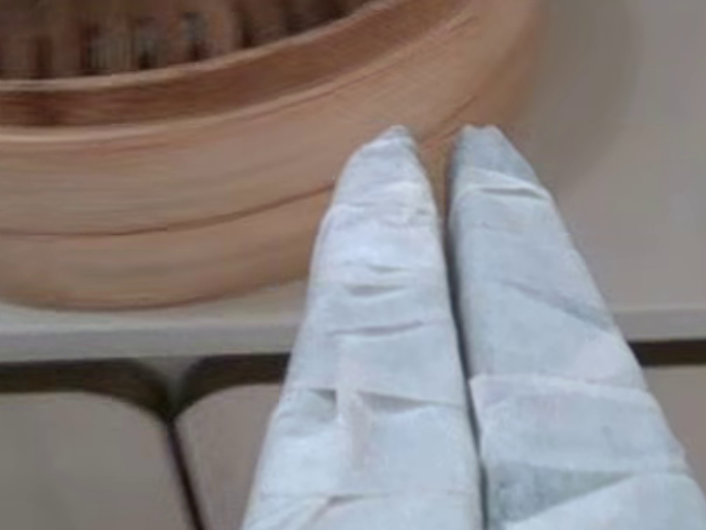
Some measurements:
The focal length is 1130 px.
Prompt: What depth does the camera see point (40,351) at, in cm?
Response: Close to 34.8 cm.

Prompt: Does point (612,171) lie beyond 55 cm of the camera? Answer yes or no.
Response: no

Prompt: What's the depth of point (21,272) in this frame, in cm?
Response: 34.3 cm.

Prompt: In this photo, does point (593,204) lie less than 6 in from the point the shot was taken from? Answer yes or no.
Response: no

